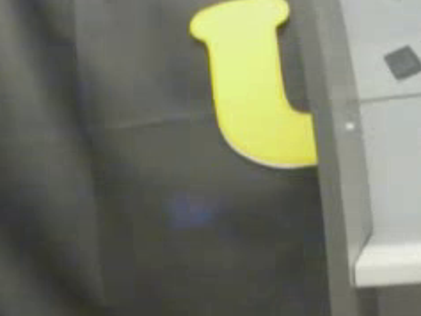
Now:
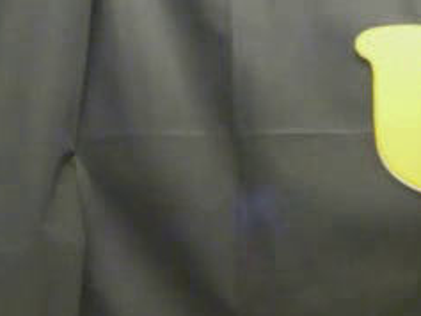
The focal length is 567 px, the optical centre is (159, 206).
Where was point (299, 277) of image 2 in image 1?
[164, 262]
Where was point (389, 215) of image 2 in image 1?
[241, 194]
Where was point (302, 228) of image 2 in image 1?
[160, 213]
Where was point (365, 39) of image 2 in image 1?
[199, 21]
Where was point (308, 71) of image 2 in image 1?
[149, 61]
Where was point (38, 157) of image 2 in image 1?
out of view
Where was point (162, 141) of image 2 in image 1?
[22, 148]
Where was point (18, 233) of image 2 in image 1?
out of view
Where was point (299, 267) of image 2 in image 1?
[163, 251]
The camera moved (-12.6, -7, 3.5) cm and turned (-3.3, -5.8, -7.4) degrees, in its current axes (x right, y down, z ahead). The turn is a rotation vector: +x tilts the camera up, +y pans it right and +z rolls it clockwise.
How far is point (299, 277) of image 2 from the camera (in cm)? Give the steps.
In image 1: (164, 262)
Lens distortion: too large to triangulate
Estimated depth ≈ 84.9 cm
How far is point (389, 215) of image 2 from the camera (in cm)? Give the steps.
In image 1: (241, 194)
Lens distortion: too large to triangulate
Estimated depth ≈ 78.0 cm
